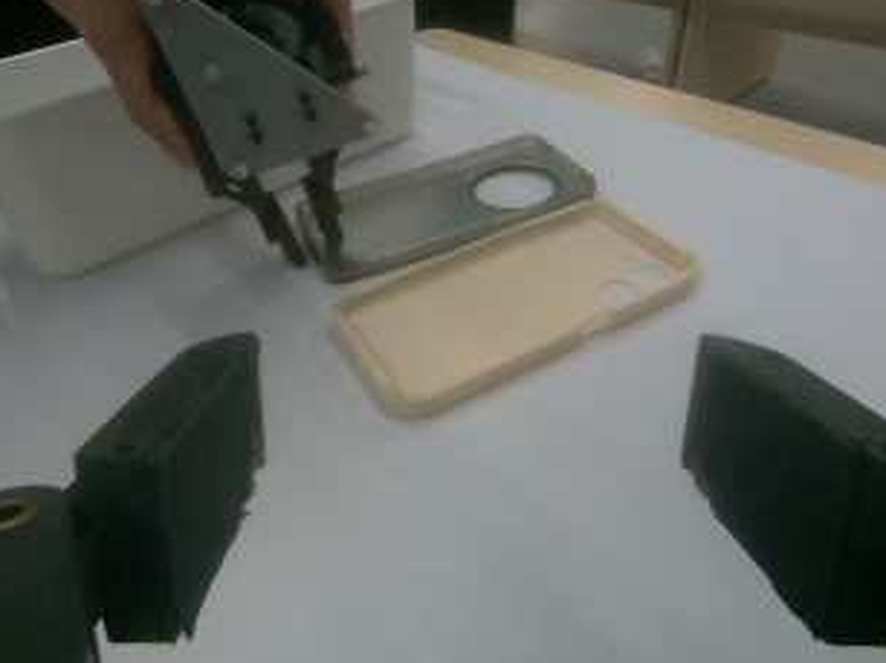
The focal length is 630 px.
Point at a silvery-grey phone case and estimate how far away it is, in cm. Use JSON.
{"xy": [444, 207], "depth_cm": 37.6}
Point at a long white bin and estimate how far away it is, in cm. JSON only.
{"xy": [50, 157], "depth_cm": 31.1}
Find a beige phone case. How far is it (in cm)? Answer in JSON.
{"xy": [513, 293], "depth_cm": 31.1}
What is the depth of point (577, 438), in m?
0.24
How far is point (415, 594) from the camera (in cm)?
20.5
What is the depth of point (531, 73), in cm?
57.3
